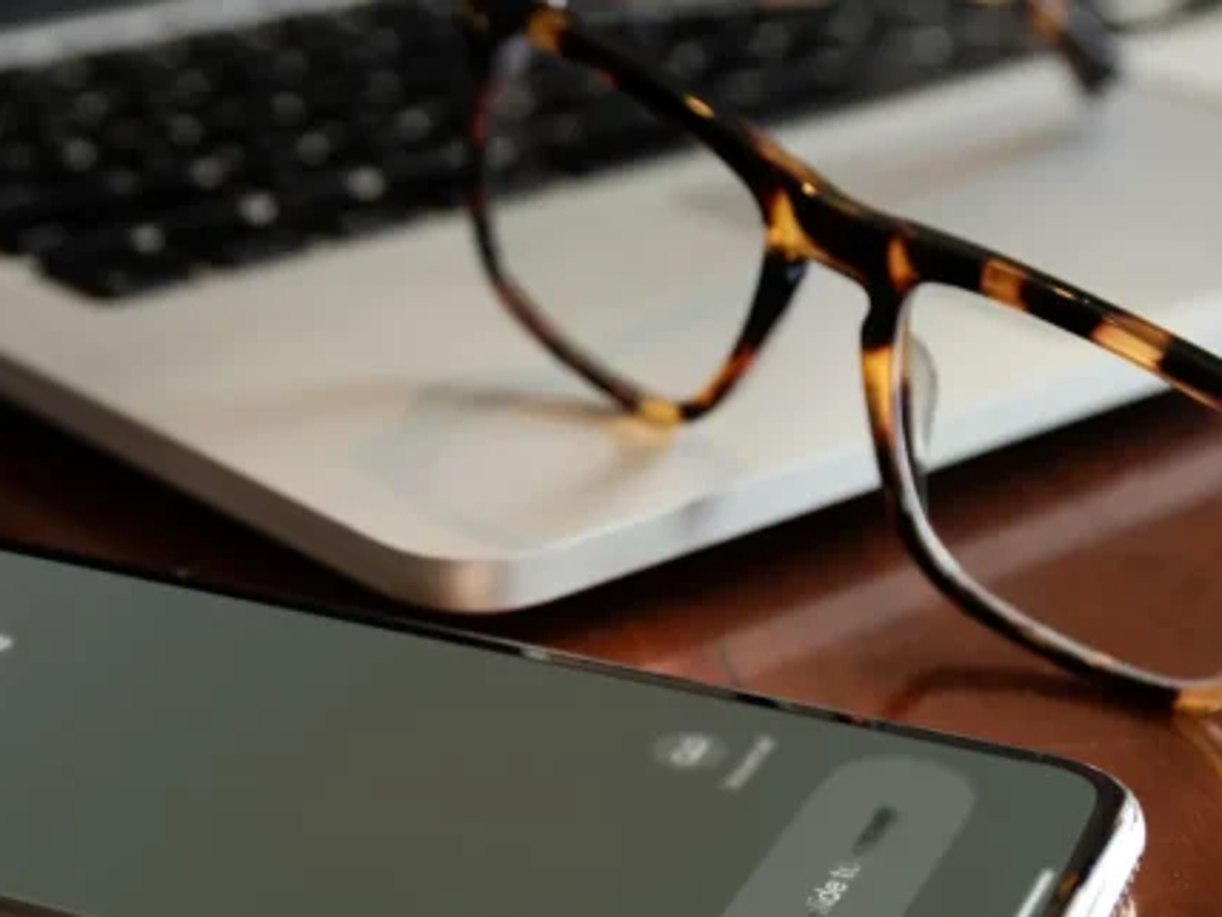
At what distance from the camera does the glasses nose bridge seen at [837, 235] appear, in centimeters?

36.0

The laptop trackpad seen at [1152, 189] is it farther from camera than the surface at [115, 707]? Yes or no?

yes

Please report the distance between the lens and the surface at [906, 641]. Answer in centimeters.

35.5

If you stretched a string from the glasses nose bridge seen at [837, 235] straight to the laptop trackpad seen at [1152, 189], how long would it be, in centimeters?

10.2

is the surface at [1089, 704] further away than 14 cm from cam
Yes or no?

yes

